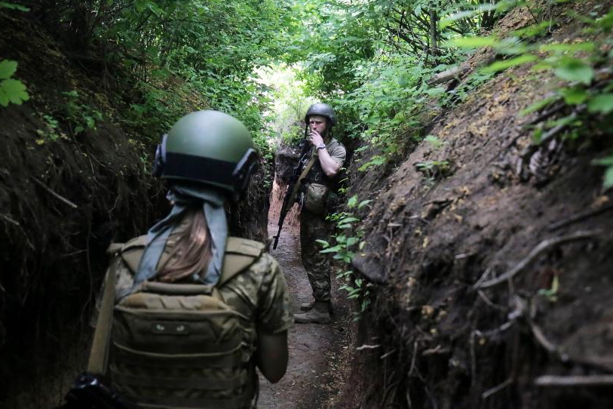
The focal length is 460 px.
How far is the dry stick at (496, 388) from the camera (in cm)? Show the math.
Endpoints: (481, 397), (513, 379)
Physical size ≈ 11.6 cm
Size in the image = √((513 - 481)² + (397 - 379)²) = 37 px
Distance from the camera = focal length · physical size / size in the image = 460 · 11.6 / 37 = 144.2 cm
